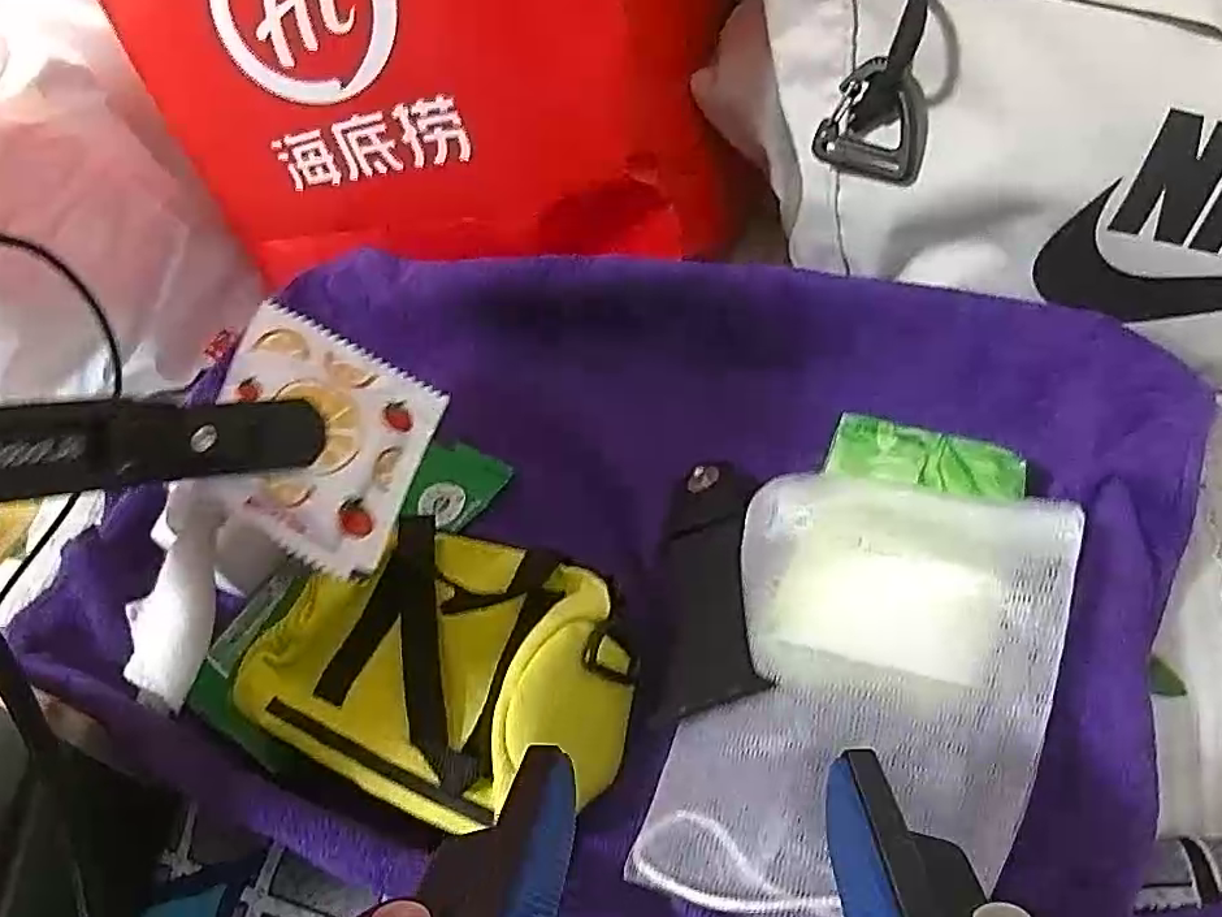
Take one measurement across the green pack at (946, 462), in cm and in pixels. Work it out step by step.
Physical size ≈ 5.4 cm
Edge pixels: (831, 443), (1026, 476)
Size in the image = √((1026 - 831)² + (476 - 443)²) = 198 px
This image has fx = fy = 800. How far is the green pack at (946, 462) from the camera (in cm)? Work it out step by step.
Distance from the camera = focal length × physical size / size in the image = 800 × 5.4 / 198 = 21.8 cm
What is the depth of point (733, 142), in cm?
26.8
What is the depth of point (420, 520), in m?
0.22
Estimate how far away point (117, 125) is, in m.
0.28
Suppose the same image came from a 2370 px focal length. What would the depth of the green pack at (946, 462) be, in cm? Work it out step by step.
Distance from the camera = focal length × physical size / size in the image = 2370 × 5.4 / 198 = 64.6 cm
